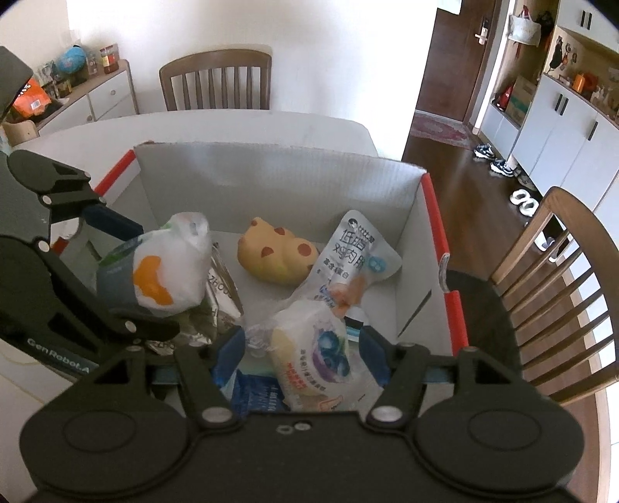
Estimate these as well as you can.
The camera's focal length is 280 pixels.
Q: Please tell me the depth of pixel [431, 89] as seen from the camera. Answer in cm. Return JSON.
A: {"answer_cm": 200.5}
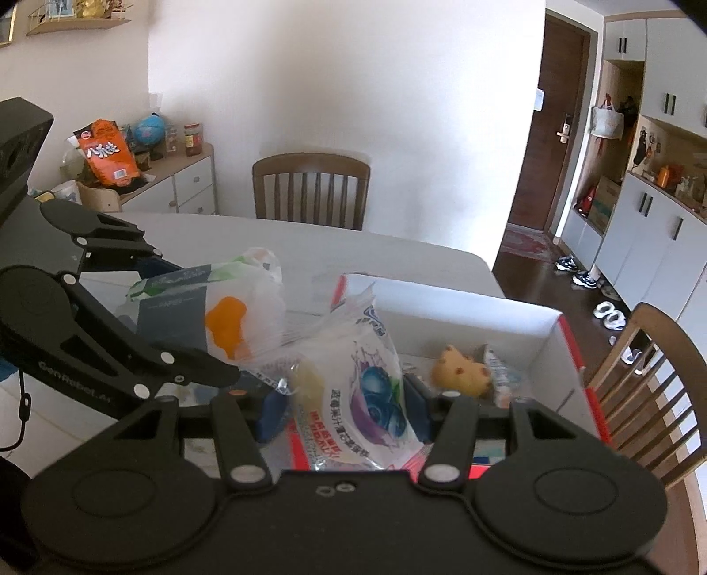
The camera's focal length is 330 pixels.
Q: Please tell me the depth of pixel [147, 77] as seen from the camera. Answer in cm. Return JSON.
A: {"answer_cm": 94.3}
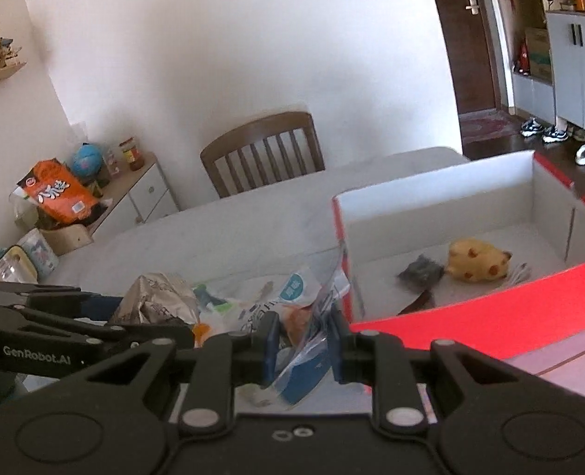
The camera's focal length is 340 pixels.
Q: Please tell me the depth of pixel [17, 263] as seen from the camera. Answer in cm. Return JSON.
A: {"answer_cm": 56.0}
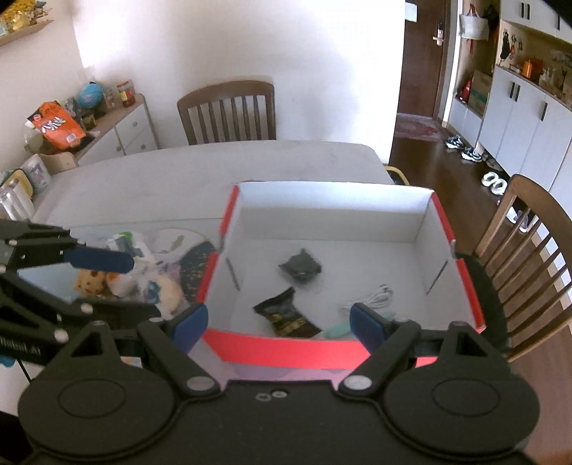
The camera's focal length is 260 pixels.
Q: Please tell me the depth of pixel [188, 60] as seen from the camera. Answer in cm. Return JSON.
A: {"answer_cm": 91.7}
